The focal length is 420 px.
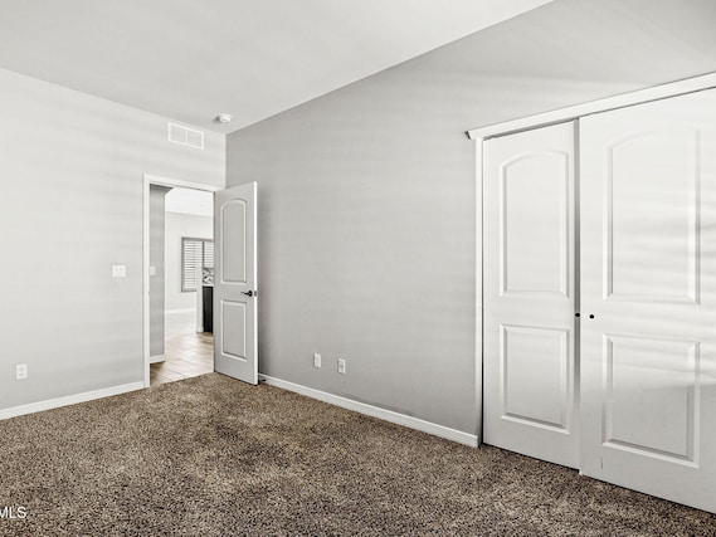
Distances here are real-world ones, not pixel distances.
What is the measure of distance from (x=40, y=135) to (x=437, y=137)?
10.4ft

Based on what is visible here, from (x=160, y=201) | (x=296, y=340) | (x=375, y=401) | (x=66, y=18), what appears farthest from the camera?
(x=160, y=201)

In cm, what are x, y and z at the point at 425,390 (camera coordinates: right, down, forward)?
(48, 87, 306)

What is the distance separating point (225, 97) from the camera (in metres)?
3.75

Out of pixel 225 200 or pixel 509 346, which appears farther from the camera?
pixel 225 200

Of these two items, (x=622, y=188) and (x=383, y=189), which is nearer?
(x=622, y=188)

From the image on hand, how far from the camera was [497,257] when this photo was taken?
278 centimetres

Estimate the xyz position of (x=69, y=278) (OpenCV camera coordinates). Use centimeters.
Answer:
(-248, 9, 354)

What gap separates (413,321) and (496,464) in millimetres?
1055

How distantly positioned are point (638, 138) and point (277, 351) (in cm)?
332

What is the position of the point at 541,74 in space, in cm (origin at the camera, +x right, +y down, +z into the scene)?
(109, -115, 256)

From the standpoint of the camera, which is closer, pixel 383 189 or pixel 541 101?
pixel 541 101

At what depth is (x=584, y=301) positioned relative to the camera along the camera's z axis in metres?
2.44

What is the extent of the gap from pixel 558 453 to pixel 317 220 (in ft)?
8.23

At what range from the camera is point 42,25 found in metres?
2.60

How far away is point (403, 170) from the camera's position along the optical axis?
10.4 ft

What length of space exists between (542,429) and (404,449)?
2.78 ft

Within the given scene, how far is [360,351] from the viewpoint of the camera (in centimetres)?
348

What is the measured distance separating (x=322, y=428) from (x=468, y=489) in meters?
1.18

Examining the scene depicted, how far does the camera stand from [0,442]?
107 inches

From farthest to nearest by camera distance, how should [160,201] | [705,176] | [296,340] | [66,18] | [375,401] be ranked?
1. [160,201]
2. [296,340]
3. [375,401]
4. [66,18]
5. [705,176]

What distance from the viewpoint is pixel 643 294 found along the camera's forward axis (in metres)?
2.27

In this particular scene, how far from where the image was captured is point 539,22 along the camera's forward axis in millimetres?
2556
